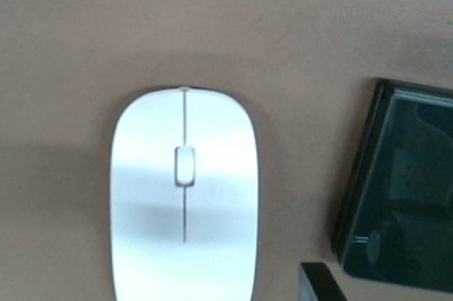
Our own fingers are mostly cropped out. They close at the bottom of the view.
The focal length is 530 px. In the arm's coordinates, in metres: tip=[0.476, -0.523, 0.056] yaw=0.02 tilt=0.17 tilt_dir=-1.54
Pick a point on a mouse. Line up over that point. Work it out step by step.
Mouse: at (183, 210)
Going straight down, the gripper lands at: (148, 231)
Error right in the picture ≈ 0.013 m
Error up in the picture ≈ 0.009 m
Picture right, in the arm's axes = (cos(yaw), sin(yaw)) = (cos(0.02), sin(0.02)) = (1.000, 0.020)
Picture up, in the arm's axes = (-sin(yaw), cos(yaw)) = (-0.020, 1.000)
Move = error right · picture right + error up · picture up = 0.013 · (1.000, 0.020) + 0.009 · (-0.020, 1.000) = (0.013, 0.009) m
Target = tip + move = (0.476, -0.523) + (0.013, 0.009) = (0.489, -0.514) m
Distance to move = √(0.013² + 0.009²) = 0.016 m
Already lined up (within 0.02 m)? 0.016 < 0.02, so yes
